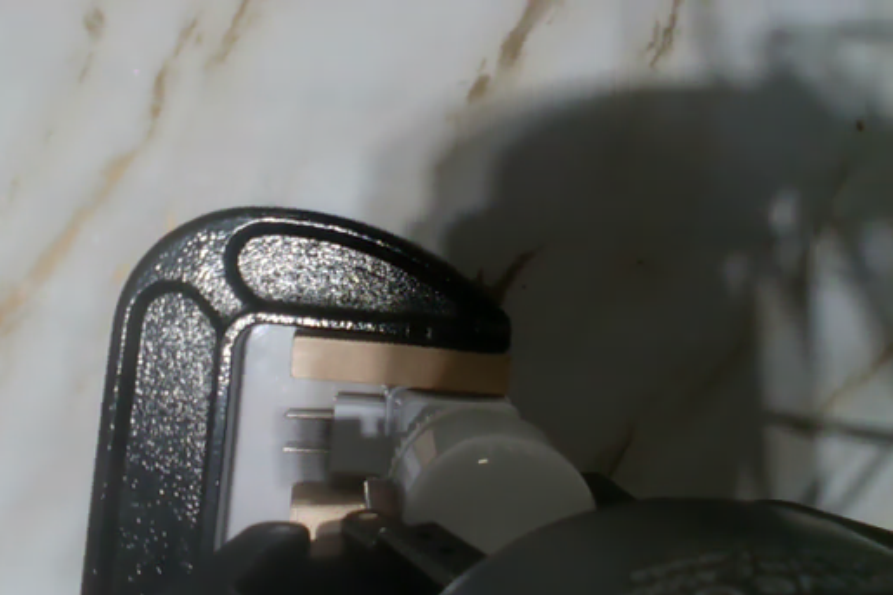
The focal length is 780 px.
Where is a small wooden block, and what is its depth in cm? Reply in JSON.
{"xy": [328, 358], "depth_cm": 27.1}
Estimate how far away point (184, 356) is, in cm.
27.9
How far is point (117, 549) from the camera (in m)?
0.280
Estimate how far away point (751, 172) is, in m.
0.299
